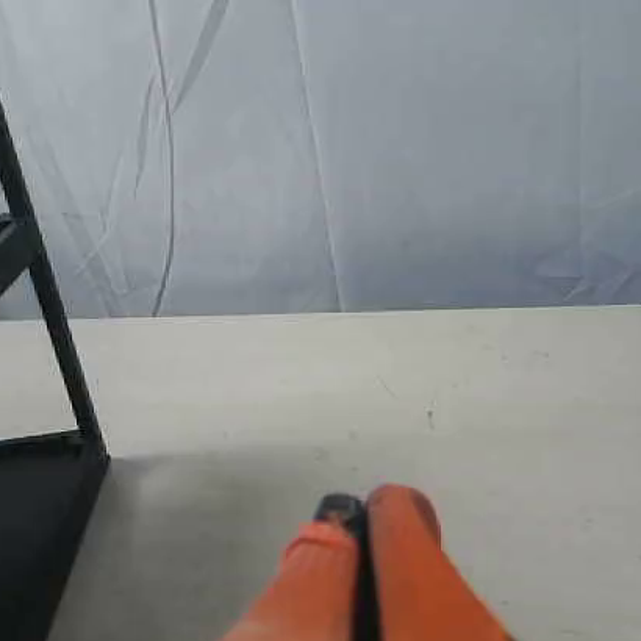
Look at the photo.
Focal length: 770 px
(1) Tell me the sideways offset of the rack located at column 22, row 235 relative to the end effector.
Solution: From here, 7.5in to the left.
